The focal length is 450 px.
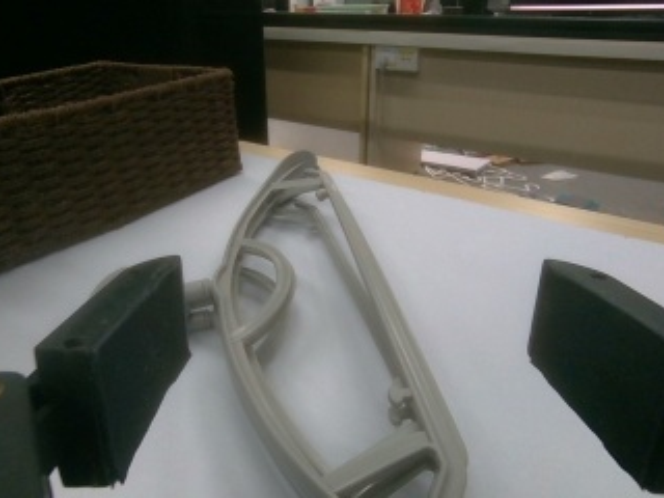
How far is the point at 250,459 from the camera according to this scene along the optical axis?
0.22 meters

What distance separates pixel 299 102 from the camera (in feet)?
6.77

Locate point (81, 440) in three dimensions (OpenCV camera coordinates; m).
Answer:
(-0.038, 0.029, 0.066)

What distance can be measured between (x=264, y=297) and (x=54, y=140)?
226 millimetres

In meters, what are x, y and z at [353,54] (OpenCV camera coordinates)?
(0.086, -0.779, 1.812)

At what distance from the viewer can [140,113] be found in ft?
1.41

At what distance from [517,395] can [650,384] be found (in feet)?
0.66

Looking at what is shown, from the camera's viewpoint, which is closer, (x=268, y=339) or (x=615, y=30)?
(x=268, y=339)

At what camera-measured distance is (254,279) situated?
34.9cm

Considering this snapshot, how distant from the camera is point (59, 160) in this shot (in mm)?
378

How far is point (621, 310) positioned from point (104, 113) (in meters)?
0.43

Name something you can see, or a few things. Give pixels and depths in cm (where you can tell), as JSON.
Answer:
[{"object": "hangers", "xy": [335, 310]}, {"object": "basket", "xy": [63, 156], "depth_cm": 38.0}]

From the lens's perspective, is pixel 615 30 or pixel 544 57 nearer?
pixel 615 30

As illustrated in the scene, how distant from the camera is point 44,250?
15.15 inches

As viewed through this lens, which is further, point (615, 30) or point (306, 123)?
point (306, 123)

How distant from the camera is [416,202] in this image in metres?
0.49

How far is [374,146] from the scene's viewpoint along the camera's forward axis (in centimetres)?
199.5

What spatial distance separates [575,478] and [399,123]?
1765 millimetres
